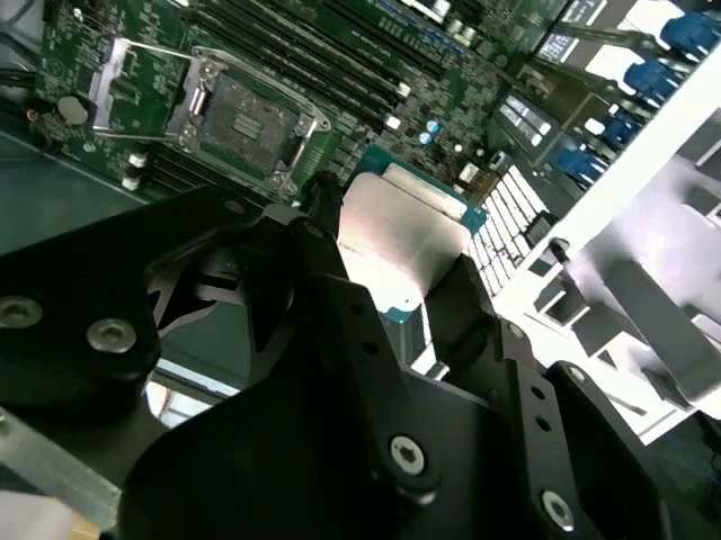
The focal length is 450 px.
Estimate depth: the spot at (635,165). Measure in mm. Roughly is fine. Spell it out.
one hundred sixty-eight millimetres
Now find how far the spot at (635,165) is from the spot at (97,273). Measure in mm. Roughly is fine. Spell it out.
one hundred eighty-one millimetres
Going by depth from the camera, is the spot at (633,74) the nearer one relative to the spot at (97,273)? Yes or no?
no
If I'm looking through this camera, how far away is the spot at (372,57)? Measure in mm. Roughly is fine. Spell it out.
two hundred ninety millimetres
